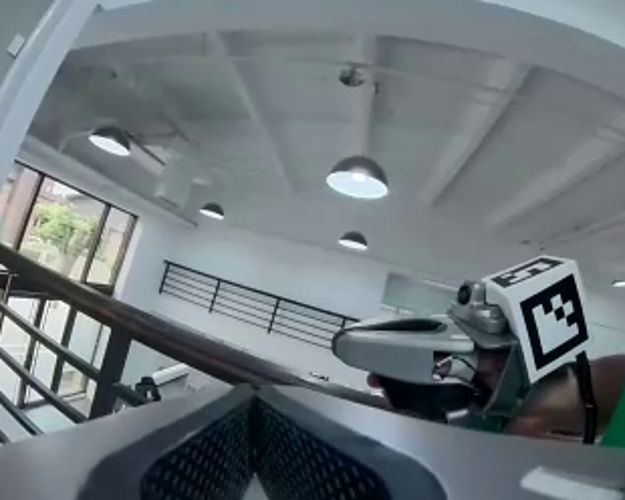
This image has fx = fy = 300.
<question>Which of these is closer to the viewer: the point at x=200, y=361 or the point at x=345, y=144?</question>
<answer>the point at x=200, y=361</answer>
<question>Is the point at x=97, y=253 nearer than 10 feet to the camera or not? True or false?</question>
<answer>false</answer>
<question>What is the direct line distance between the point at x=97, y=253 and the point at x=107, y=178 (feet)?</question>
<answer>around 5.7 feet</answer>
